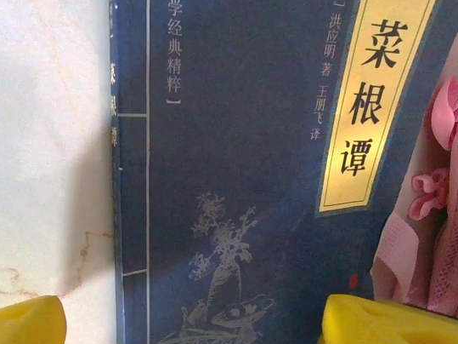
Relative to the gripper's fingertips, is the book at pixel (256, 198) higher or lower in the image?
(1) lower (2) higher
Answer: 2
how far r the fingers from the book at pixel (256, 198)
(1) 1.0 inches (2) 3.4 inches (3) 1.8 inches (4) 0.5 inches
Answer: 3
